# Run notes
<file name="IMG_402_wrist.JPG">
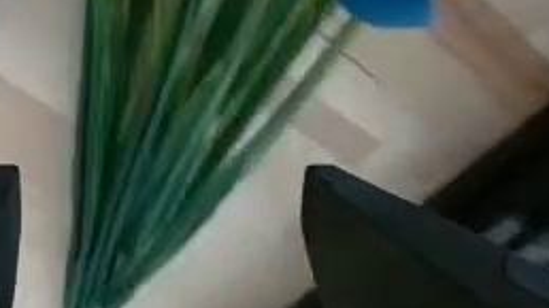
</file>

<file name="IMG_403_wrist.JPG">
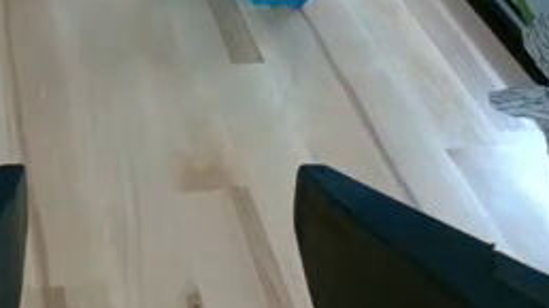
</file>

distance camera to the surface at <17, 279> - 9.3 cm
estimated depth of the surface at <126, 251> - 34.7 cm
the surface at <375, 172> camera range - 42.6 cm
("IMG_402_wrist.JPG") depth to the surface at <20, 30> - 15.4 cm
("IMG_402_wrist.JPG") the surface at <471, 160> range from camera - 20.4 cm
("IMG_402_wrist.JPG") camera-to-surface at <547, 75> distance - 19.2 cm
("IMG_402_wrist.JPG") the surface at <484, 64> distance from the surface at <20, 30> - 11.5 cm
